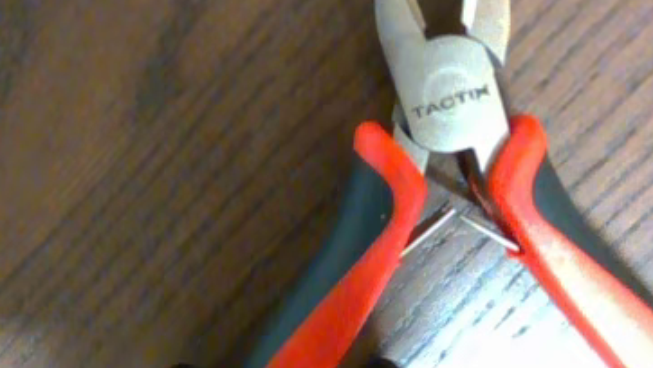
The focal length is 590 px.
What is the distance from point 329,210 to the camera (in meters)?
0.09

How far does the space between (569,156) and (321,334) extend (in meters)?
0.04

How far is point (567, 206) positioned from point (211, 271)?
0.179ft

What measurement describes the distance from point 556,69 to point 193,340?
0.07 meters

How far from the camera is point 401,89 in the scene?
0.266 feet

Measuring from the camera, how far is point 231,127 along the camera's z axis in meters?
0.09

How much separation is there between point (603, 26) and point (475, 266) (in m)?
0.04

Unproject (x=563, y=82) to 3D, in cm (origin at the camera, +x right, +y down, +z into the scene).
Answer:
(3.4, -1.5, 8.8)

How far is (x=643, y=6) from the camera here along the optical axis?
0.09m

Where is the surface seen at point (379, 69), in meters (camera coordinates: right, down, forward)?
(0.007, -0.017, 0.087)

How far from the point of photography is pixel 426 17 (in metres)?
0.09

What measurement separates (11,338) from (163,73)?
0.05 metres

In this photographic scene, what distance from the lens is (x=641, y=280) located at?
9.4 centimetres

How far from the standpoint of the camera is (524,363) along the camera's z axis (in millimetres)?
97

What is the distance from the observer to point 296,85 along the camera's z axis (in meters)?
0.09

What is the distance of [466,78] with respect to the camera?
0.08 m

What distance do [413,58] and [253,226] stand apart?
0.113ft

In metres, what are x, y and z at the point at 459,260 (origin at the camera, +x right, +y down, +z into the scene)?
(0.020, 0.012, 0.093)
